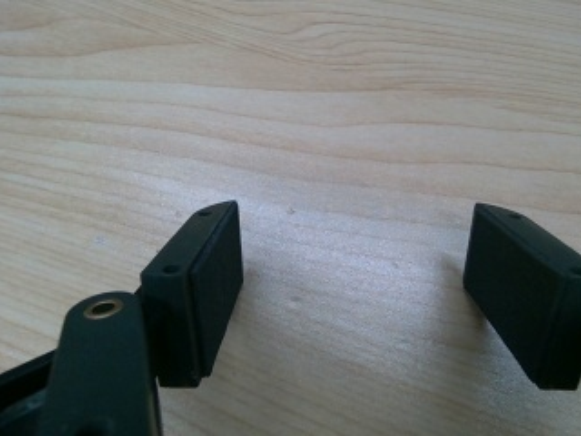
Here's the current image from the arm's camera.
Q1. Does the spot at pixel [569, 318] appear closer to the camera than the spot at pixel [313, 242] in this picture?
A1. yes

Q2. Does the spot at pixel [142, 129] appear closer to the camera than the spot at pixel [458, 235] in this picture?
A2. no

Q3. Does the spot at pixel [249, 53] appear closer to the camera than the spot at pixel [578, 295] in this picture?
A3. no

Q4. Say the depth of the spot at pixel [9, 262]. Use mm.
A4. around 115 mm

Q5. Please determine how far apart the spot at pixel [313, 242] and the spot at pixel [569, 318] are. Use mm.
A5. around 65 mm

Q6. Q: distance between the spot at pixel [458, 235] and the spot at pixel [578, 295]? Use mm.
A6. around 51 mm

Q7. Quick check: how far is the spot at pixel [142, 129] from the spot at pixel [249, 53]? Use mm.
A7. around 50 mm

